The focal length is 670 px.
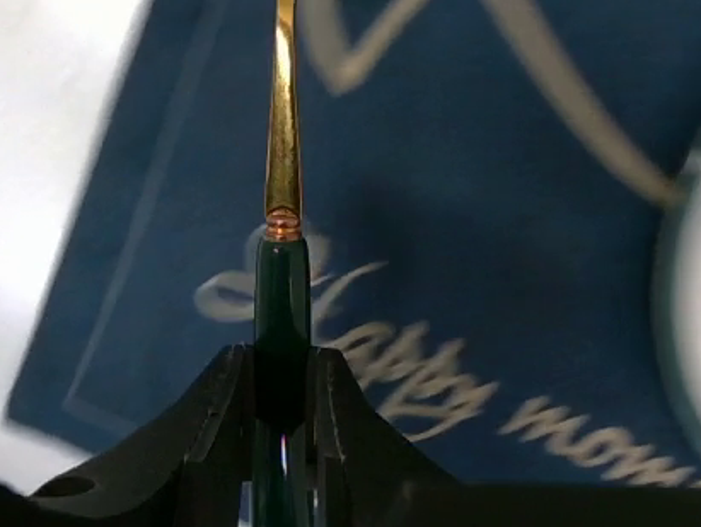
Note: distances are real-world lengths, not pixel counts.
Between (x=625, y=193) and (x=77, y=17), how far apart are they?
157 mm

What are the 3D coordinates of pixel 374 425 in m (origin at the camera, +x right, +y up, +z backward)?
(0.003, -0.024, -0.099)

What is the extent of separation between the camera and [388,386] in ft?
0.666

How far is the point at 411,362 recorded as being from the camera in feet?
0.657

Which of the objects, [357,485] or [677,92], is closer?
[357,485]

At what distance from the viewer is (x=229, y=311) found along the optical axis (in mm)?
201

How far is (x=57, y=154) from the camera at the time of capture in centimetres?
19.4

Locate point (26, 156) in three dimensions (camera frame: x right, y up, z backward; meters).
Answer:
(-0.097, 0.032, -0.195)

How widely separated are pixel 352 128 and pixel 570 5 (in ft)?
0.205

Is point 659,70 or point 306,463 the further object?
point 659,70

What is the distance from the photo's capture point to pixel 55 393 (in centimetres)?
21.3

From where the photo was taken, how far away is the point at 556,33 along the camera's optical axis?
6.84 inches

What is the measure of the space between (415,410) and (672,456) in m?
0.076

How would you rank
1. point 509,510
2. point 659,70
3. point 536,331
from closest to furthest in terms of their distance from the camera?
point 509,510 → point 659,70 → point 536,331

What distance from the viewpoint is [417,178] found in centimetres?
18.6

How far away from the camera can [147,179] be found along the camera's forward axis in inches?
7.57

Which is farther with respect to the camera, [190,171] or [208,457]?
[190,171]

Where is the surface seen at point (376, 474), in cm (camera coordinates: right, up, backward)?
(0.3, -2.5, -8.0)

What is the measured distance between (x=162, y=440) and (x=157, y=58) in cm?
12.6

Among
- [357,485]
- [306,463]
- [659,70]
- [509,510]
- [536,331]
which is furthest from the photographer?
[536,331]

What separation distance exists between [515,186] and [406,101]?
3.7cm

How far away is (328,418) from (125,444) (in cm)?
3.0

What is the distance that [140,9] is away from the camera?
181 mm
